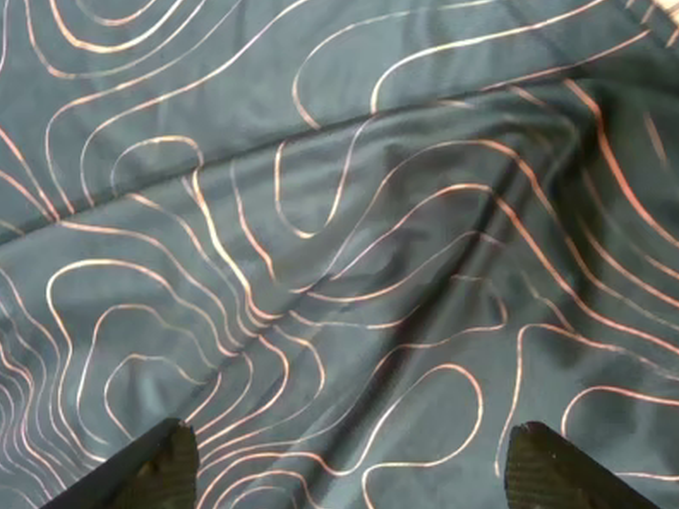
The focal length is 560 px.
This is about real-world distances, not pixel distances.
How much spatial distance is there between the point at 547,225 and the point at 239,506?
195mm

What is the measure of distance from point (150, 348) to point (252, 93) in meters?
0.124

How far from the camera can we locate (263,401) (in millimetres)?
241

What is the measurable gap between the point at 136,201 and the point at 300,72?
3.39 inches

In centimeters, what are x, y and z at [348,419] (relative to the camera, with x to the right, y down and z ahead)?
(0.4, 6.8, 23.2)

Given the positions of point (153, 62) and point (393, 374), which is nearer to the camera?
point (153, 62)

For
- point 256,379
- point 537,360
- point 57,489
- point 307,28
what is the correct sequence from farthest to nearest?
point 57,489 → point 256,379 → point 537,360 → point 307,28

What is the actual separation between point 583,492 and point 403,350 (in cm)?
14.8

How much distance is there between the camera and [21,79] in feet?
0.708

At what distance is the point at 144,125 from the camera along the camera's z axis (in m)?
0.209

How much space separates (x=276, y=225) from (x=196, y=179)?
0.035m

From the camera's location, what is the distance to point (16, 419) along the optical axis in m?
0.288

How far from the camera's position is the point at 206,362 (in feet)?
0.793

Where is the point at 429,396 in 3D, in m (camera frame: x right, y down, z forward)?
(0.035, 0.056, 0.218)

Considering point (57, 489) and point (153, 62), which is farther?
point (57, 489)

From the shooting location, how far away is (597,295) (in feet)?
0.614

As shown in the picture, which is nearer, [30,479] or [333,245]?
[333,245]

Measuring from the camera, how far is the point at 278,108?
0.634ft

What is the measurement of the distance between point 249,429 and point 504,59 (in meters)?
0.183

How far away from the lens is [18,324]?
26.3 cm

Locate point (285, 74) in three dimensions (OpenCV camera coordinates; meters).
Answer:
(-0.018, -0.061, 0.188)

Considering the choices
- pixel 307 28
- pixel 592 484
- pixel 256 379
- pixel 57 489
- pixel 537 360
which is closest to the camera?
pixel 592 484

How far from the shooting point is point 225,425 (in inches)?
9.91
